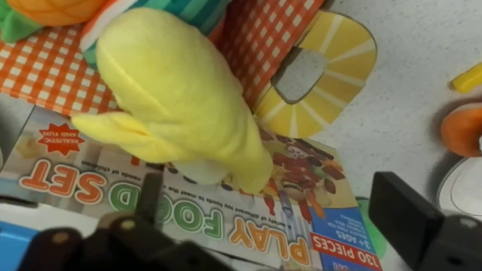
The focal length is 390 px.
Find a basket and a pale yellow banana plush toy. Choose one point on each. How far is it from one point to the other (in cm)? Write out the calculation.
Basket: pixel (34, 69), depth ~ 24.8 cm
Pale yellow banana plush toy: pixel (184, 123), depth ~ 18.3 cm
Difference in the image plane ~ 10.4 cm
Depth difference = 24.8 - 18.3 = 6.5 cm
Distance = sqrt(difference in the image plane**2 + depth difference**2) = sqrt(10.4**2 + 6.5**2) = 12.3 cm
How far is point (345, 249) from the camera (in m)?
0.290
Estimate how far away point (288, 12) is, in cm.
21.6
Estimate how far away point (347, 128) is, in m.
0.372
